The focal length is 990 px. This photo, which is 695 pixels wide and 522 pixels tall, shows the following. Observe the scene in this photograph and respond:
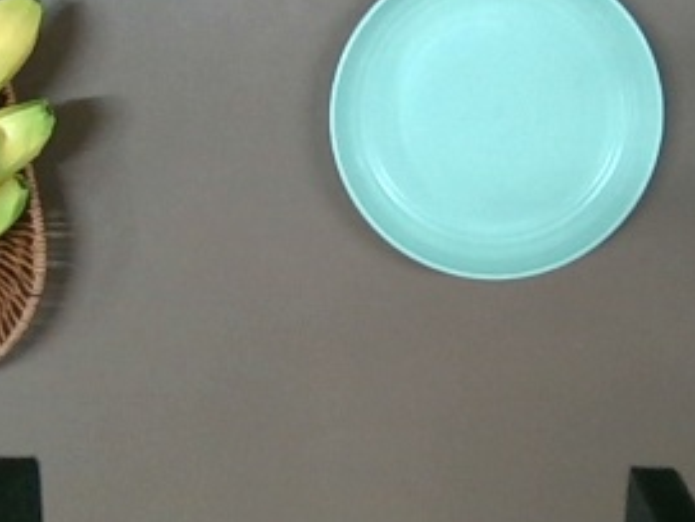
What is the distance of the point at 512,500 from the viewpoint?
0.687 metres

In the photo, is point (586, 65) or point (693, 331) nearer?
point (586, 65)

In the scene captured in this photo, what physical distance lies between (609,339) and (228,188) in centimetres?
26.5

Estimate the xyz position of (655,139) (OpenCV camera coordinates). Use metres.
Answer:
(0.185, -0.073, 0.581)

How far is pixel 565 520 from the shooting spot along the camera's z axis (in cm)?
68.8

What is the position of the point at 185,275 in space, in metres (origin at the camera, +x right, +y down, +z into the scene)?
(-0.105, 0.008, 0.657)

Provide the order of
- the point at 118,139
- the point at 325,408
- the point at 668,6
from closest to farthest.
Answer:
the point at 668,6 → the point at 118,139 → the point at 325,408

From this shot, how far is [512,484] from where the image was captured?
0.683 metres

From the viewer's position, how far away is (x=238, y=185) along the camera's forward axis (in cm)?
63.6

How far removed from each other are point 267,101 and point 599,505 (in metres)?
0.350

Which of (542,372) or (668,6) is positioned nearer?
(668,6)

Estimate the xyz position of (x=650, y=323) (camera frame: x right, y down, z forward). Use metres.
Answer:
(0.196, 0.040, 0.640)

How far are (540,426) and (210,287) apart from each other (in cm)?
23.6

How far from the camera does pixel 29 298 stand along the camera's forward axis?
25.08 inches

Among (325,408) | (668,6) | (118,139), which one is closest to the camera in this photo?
(668,6)

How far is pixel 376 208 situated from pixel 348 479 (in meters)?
0.196

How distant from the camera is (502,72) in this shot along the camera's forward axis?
59.6cm

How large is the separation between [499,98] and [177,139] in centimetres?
20.5

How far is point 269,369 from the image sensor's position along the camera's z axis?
673 millimetres

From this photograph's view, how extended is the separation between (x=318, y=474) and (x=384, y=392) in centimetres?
7.5

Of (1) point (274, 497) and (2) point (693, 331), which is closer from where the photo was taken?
(2) point (693, 331)

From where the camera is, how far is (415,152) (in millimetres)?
615

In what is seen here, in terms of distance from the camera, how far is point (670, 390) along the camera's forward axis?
0.653 metres
